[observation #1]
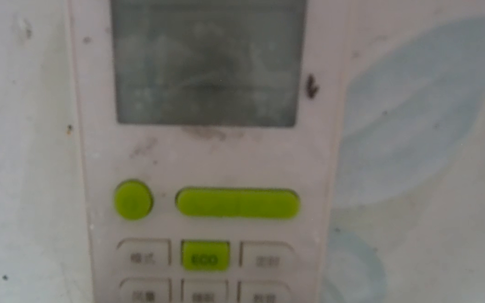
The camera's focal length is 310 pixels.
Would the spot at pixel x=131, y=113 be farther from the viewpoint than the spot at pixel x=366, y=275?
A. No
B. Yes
A. No
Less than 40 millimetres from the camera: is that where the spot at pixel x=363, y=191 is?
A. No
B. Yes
A. No
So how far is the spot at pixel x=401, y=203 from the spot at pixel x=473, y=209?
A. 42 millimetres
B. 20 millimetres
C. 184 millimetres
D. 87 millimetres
B. 20 millimetres
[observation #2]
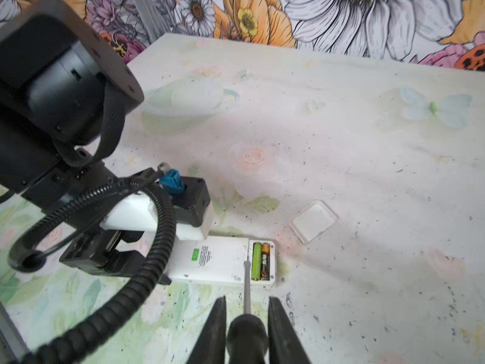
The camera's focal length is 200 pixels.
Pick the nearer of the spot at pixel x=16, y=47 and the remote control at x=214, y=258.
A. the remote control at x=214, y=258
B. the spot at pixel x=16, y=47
B. the spot at pixel x=16, y=47
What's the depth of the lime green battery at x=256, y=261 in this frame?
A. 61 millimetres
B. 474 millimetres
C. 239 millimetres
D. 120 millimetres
C. 239 millimetres
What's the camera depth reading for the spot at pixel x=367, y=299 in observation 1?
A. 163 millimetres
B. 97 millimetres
B. 97 millimetres
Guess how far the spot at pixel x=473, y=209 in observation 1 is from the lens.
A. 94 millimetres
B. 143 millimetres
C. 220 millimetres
A. 94 millimetres
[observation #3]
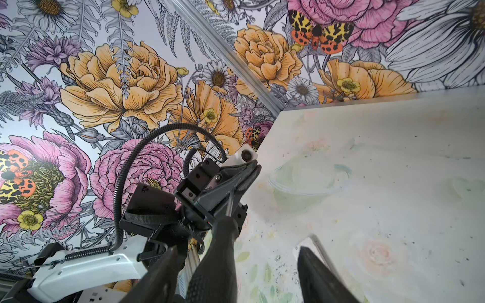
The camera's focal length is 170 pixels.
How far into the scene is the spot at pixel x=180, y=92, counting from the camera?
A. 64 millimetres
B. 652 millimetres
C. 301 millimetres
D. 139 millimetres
B. 652 millimetres
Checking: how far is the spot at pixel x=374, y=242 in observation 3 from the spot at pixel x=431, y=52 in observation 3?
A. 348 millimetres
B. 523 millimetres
A. 348 millimetres
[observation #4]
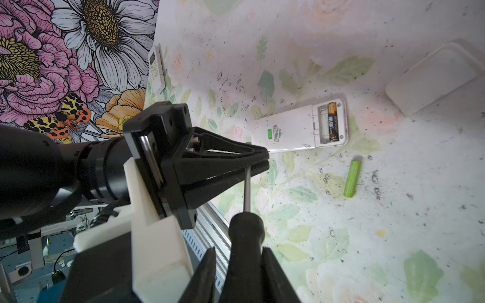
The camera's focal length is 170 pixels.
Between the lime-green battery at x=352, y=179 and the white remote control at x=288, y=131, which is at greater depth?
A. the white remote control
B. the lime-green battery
A. the white remote control
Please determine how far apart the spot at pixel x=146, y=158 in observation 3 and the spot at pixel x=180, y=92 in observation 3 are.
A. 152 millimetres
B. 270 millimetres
B. 270 millimetres
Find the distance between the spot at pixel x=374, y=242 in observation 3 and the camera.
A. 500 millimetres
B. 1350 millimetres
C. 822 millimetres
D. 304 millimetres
D. 304 millimetres
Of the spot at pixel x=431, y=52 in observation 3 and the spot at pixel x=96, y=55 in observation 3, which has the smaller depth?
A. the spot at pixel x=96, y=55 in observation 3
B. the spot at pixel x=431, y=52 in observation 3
B. the spot at pixel x=431, y=52 in observation 3
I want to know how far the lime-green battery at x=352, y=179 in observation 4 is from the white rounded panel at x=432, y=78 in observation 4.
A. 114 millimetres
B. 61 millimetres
A. 114 millimetres
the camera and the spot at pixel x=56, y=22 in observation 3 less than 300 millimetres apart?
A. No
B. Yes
A. No
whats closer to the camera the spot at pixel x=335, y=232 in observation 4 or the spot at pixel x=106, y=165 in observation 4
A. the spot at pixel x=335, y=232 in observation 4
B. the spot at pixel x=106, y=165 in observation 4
B. the spot at pixel x=106, y=165 in observation 4
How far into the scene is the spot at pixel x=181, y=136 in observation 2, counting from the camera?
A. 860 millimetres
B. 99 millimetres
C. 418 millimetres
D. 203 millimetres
C. 418 millimetres
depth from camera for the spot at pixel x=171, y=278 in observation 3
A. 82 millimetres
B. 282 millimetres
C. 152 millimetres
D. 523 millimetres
A. 82 millimetres
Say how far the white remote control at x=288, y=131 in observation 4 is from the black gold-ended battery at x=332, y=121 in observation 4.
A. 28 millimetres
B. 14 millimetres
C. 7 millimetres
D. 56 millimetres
D. 56 millimetres
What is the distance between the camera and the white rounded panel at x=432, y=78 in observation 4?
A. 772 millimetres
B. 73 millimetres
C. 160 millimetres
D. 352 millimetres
C. 160 millimetres
